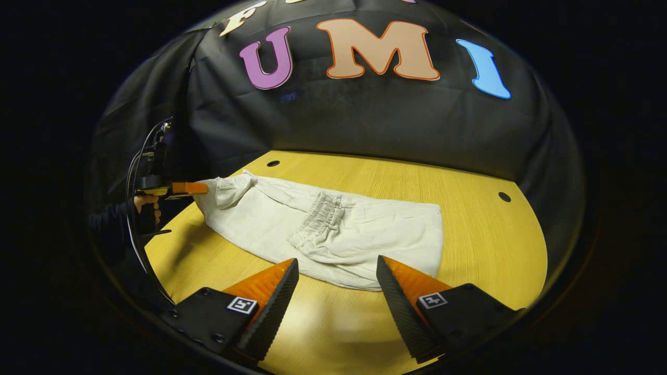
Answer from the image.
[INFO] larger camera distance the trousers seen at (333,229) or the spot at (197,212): the spot at (197,212)
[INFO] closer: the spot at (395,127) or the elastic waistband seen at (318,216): the elastic waistband seen at (318,216)
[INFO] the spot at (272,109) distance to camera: 58.2 centimeters
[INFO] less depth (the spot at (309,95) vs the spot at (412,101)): the spot at (412,101)
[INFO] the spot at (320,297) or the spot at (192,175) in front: the spot at (320,297)
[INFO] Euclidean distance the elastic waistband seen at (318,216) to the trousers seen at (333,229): 4.1 centimeters
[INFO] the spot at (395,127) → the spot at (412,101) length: 11.6 centimeters
